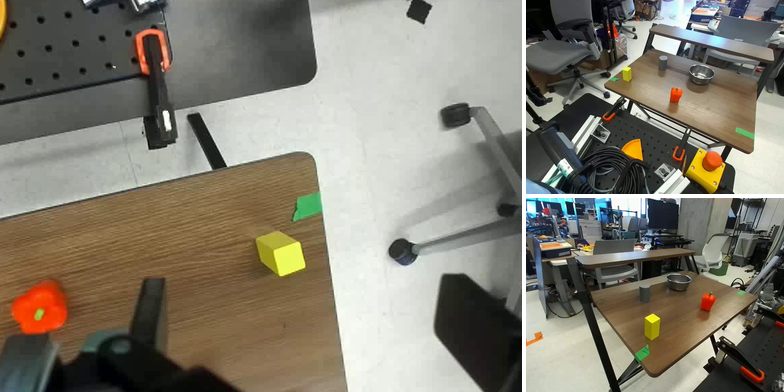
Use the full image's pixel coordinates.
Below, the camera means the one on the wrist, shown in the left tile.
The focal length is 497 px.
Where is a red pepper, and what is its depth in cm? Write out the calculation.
Location: (40, 306)
Opposite edges: (30, 289), (51, 330)
Apparent size = √((51 − 30)² + (330 − 289)²) = 46 px
True size ≈ 4.3 cm
Depth = focal length × true size ÷ apparent size = 497 × 4.3 ÷ 46 = 46.5 cm
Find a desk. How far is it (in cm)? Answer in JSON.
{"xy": [187, 240], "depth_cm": 53.5}
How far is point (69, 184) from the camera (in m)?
1.195
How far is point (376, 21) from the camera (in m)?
1.286
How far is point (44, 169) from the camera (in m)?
1.173
